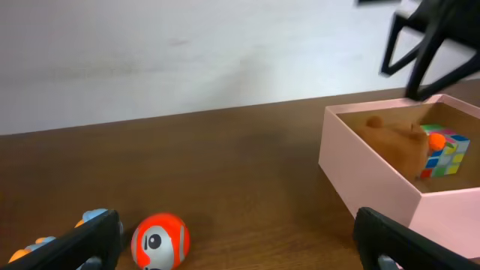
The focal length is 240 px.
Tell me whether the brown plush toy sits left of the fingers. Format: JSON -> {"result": false}
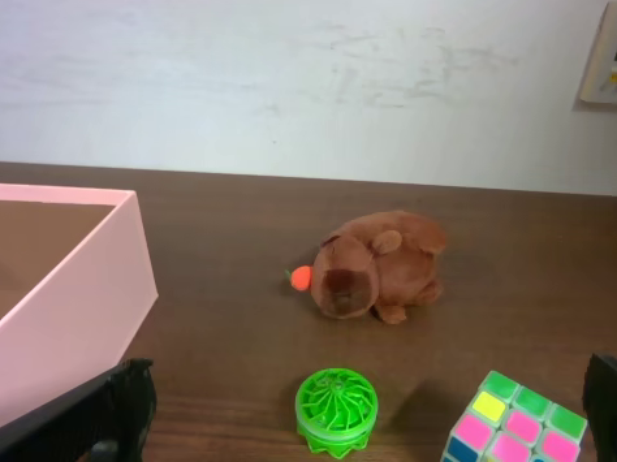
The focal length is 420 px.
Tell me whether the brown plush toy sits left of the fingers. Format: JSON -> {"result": false}
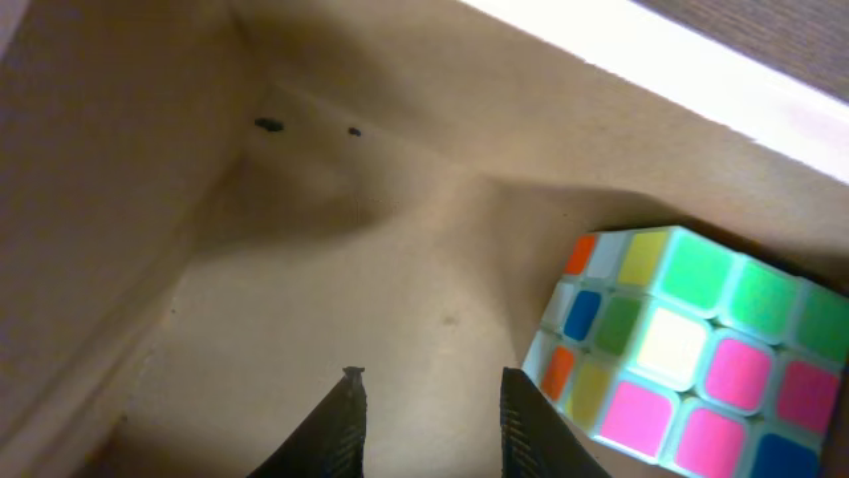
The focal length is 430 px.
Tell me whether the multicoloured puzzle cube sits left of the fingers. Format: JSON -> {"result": false}
